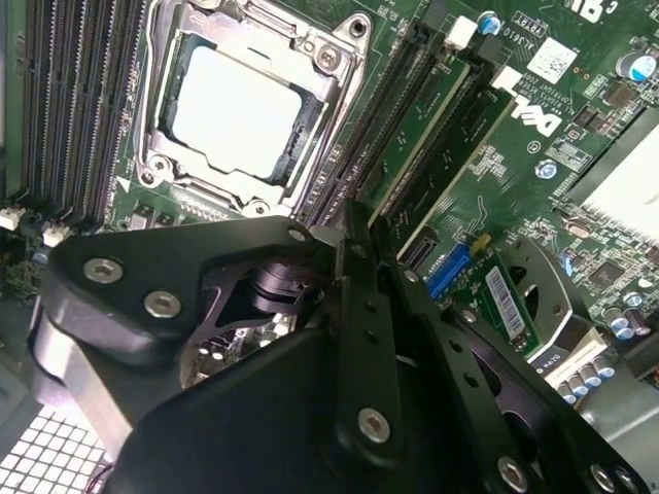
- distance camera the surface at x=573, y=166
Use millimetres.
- 164 millimetres
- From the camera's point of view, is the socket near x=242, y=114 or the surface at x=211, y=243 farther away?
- the socket near x=242, y=114
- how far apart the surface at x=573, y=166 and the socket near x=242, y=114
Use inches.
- 5.3 inches
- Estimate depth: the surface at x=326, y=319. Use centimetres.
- 9.6 centimetres
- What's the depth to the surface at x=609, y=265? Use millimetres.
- 187 millimetres
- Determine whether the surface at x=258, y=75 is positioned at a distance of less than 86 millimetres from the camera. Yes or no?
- no
